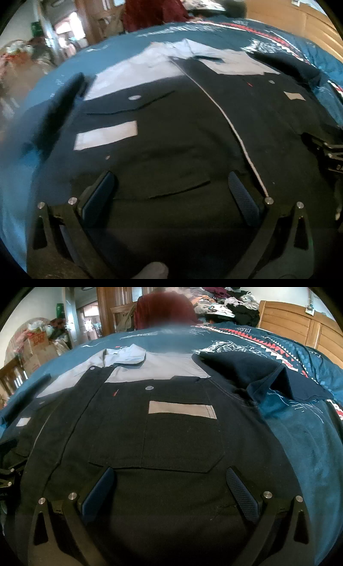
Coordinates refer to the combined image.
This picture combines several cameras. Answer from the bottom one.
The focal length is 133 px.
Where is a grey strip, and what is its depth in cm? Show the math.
Pixel: (182, 410)
Edges: (149, 407), (214, 412)
Apparent span = sqrt((214 - 149)^2 + (412 - 407)^2) = 65 px
Real span ≈ 7.1 cm
Distance = focal length * real span / apparent span = 133 * 7.1 / 65 = 14.5 cm
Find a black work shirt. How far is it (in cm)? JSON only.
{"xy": [171, 437], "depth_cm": 11.6}
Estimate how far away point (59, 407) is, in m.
0.151
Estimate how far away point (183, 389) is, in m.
0.165
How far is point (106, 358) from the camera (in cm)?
28.5
